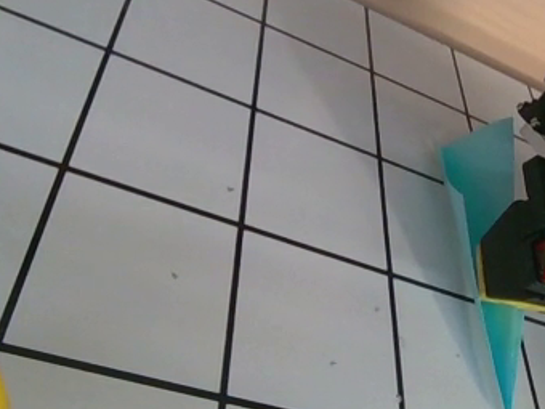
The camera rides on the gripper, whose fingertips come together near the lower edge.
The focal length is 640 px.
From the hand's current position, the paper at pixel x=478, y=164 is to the right.
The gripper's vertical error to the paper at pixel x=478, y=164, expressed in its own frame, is 13.1 cm down.
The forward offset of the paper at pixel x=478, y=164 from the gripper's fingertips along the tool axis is 34.1 cm.
